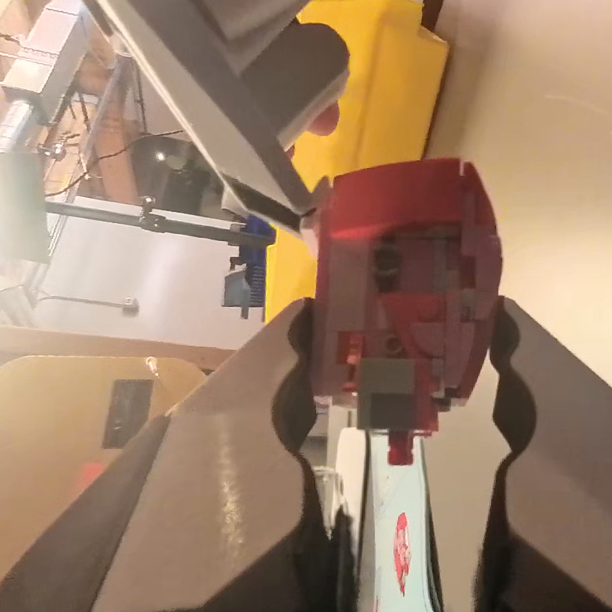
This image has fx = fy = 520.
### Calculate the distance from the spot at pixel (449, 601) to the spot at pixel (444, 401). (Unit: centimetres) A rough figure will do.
The distance is about 18 cm.

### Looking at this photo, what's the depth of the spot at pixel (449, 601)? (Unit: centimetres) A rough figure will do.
It's 24 cm away.

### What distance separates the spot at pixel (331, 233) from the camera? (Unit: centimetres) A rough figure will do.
I'd estimate 13 cm.

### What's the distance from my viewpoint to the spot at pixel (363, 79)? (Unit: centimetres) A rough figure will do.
Looks like 37 cm.

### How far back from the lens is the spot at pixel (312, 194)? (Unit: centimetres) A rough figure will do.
It's 14 cm away.

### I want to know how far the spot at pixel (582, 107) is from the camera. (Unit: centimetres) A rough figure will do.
The spot at pixel (582, 107) sits about 19 cm away.

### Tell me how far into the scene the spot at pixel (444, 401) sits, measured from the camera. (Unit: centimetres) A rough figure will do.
Looks like 12 cm.

